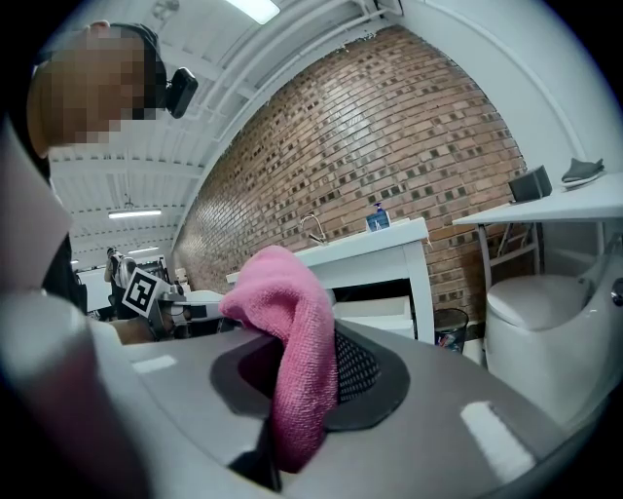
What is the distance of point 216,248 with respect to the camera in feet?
6.738

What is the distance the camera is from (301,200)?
108.1 centimetres

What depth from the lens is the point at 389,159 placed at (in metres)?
0.714

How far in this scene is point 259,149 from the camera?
126.9 cm

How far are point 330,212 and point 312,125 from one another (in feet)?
2.340

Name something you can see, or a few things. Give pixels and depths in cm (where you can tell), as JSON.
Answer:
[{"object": "white sink cabinet", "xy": [395, 256], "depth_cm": 37.3}, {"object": "pink fluffy microfibre cloth", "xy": [295, 327], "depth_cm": 7.7}, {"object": "white toilet", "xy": [540, 313]}, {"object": "brown brick wall", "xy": [389, 128], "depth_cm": 67.0}]

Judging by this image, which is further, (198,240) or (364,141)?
(198,240)

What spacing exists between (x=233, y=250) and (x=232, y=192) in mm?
737

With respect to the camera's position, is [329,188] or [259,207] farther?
[259,207]

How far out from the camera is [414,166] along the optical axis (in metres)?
0.650

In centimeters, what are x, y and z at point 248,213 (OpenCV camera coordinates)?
(-68.7, -35.8, 146.6)

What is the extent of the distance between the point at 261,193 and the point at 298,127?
0.677 meters

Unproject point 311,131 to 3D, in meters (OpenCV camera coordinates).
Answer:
(-0.017, -0.891, 0.949)

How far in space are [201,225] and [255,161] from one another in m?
1.943

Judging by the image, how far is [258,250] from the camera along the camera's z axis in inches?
57.04

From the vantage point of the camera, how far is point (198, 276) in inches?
117.15

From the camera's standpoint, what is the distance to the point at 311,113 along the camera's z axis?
0.916m

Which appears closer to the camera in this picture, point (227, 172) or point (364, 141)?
point (364, 141)
